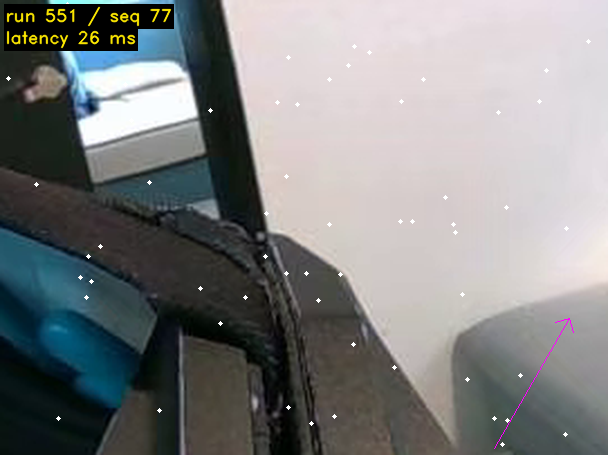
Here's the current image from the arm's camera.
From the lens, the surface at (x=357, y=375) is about 8.1 centimetres away.
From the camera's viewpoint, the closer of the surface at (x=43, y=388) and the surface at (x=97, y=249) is the surface at (x=97, y=249).
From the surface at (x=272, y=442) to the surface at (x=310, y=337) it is 1.0 centimetres.
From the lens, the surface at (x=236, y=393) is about 7.8 centimetres away.
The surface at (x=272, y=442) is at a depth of 7.9 centimetres.
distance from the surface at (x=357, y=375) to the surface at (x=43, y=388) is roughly 5.5 centimetres
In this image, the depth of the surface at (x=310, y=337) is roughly 8.4 centimetres.
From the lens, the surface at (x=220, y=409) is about 7.6 centimetres away.
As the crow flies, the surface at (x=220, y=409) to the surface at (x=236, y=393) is 0.2 centimetres.
